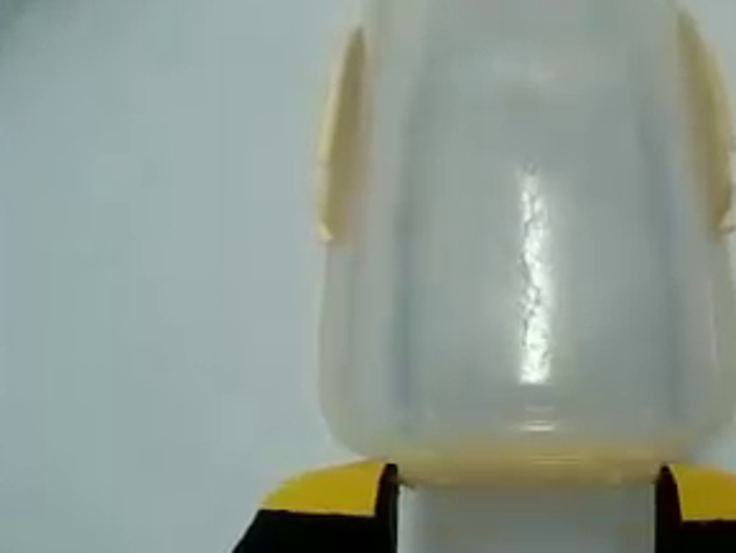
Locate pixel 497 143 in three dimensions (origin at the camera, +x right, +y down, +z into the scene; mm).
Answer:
(47, -48, 188)

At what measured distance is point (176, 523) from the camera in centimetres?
22.0

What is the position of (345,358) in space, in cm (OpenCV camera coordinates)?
(-0.9, 2.9, 19.4)

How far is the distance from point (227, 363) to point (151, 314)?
0.053 meters

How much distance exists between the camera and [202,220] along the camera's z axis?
0.254 meters

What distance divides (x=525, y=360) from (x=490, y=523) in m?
0.065

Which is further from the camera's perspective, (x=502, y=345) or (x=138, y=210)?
(x=138, y=210)

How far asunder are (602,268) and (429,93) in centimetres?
9.4

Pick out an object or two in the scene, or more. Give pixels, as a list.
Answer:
- clear food container (528, 212)

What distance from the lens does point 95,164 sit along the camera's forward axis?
0.296 meters

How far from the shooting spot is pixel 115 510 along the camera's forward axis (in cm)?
23.3

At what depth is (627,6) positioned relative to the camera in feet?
0.605

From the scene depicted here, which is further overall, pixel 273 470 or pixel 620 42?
pixel 273 470

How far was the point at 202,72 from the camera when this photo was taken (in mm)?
285

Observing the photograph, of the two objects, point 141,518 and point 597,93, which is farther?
point 141,518

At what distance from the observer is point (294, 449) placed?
0.690 ft

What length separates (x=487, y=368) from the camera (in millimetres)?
173
